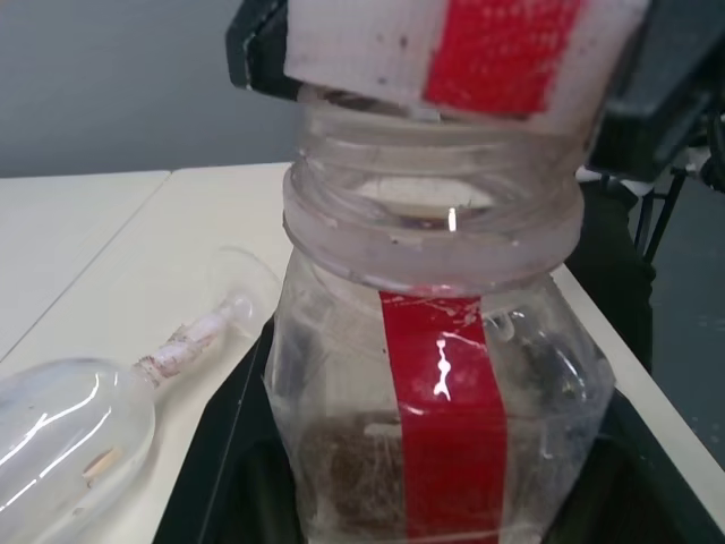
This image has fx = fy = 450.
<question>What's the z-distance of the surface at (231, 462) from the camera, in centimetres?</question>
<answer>around 5.7 cm</answer>
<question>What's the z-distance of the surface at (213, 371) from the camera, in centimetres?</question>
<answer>around 25.8 cm</answer>
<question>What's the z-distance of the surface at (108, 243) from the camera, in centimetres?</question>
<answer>around 40.7 cm</answer>
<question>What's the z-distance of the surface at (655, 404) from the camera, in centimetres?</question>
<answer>around 23.0 cm</answer>
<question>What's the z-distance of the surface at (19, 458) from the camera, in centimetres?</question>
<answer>around 16.9 cm</answer>
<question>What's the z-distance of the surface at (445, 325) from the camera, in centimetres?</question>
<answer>around 6.1 cm</answer>
